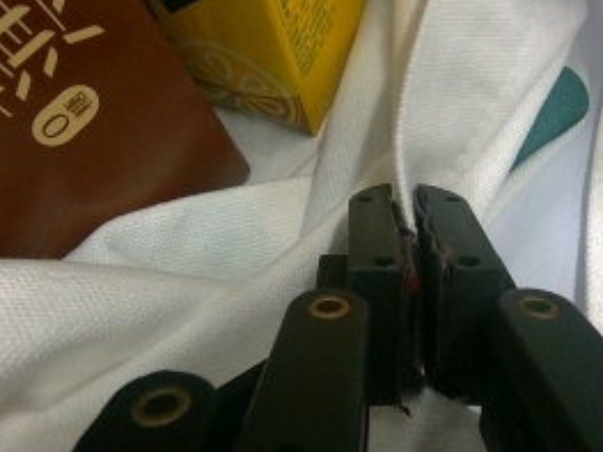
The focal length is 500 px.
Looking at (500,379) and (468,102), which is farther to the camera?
(468,102)

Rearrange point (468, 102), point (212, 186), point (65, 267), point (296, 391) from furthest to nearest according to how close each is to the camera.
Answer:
1. point (212, 186)
2. point (468, 102)
3. point (65, 267)
4. point (296, 391)

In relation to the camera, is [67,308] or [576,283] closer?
[67,308]

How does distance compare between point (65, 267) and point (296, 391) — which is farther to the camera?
point (65, 267)

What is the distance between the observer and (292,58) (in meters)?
0.115

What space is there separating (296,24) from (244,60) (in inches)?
0.66

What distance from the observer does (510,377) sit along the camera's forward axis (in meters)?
0.058

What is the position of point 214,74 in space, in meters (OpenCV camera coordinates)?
(-0.022, -0.039, 0.131)

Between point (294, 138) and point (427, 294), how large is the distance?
0.079 m

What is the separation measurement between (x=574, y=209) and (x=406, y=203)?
0.057 metres

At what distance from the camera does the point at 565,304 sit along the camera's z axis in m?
0.064

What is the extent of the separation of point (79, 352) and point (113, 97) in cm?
4.4

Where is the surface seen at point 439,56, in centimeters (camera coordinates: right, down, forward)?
(2.7, -3.3, 9.3)

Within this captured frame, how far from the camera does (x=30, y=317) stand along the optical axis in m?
0.071

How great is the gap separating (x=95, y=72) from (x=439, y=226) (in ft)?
0.204

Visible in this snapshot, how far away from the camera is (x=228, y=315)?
0.087 m

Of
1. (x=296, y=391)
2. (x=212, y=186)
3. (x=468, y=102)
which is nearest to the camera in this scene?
(x=296, y=391)

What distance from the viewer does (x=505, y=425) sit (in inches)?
2.45

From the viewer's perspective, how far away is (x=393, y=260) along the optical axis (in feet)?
0.239

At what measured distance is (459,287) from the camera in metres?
0.068

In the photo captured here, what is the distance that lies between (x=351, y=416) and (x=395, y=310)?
0.023m

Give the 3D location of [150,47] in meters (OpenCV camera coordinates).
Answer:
(-0.027, -0.032, 0.091)

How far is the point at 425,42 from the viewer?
0.092 m
